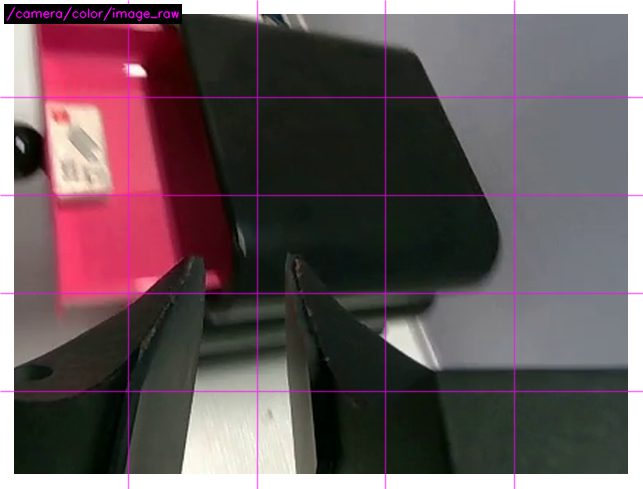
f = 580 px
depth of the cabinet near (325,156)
325 millimeters

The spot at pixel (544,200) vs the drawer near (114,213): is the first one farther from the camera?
yes

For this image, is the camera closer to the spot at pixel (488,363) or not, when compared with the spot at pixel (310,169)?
no

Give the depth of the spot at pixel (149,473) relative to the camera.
83 millimeters

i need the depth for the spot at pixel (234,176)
282 millimeters

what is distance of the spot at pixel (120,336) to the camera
90 millimeters

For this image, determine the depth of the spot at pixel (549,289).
480 millimeters

